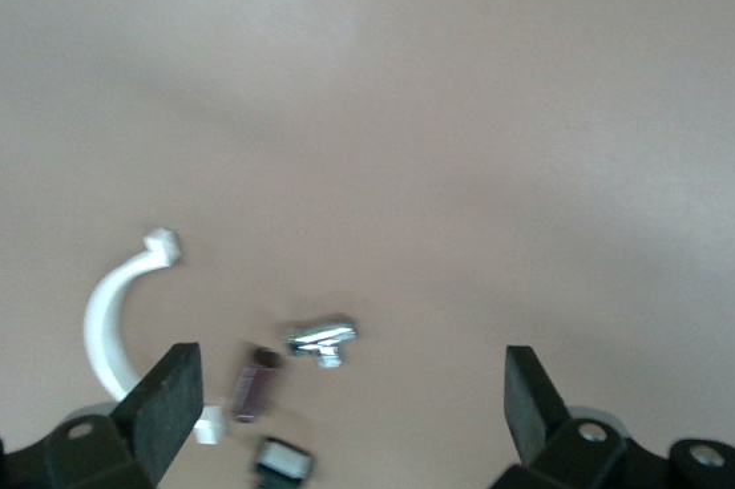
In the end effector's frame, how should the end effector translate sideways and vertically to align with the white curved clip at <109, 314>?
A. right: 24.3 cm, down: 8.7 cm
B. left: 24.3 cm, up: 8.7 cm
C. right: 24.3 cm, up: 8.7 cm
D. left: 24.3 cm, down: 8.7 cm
D. left: 24.3 cm, down: 8.7 cm

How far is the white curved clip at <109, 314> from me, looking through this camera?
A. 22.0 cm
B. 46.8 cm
B. 46.8 cm

